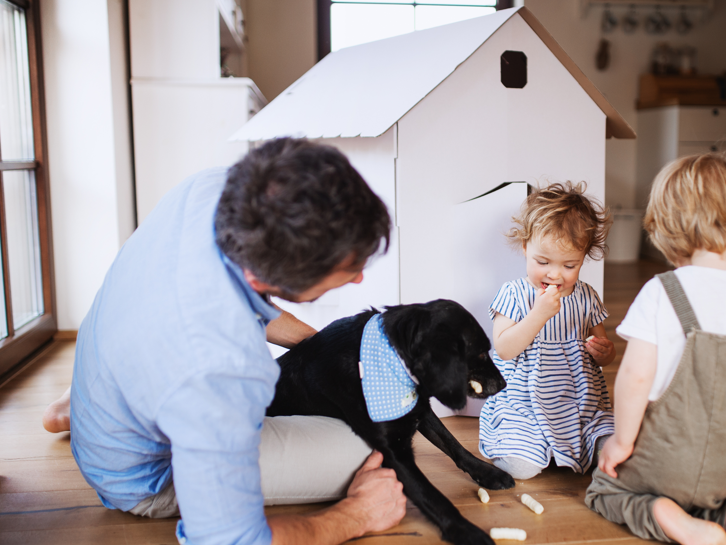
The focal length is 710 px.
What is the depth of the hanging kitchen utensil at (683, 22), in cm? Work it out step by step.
Opposite edges: (685, 10), (677, 32)
Physical size ~ 14.8 cm
Apparent size = sqrt((685 - 677)**2 + (32 - 10)**2) = 23 px
Distance from the camera = focal length * physical size / apparent size = 710 * 14.8 / 23 = 456.9 cm
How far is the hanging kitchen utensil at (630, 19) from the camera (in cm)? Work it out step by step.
Opposite edges: (630, 5), (630, 33)
Physical size ~ 17.8 cm
Apparent size = 33 - 5 = 28 px
Distance from the camera = focal length * physical size / apparent size = 710 * 17.8 / 28 = 451.4 cm
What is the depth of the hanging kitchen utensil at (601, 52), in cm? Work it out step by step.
Opposite edges: (603, 38), (601, 70)
Physical size ~ 20.5 cm
Apparent size = sqrt((603 - 601)**2 + (70 - 38)**2) = 32 px
Distance from the camera = focal length * physical size / apparent size = 710 * 20.5 / 32 = 454.8 cm
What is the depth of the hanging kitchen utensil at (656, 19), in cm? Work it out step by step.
Opposite edges: (644, 23), (671, 23)
Physical size ~ 17.3 cm
Apparent size = 671 - 644 = 27 px
Distance from the camera = focal length * physical size / apparent size = 710 * 17.3 / 27 = 454.9 cm
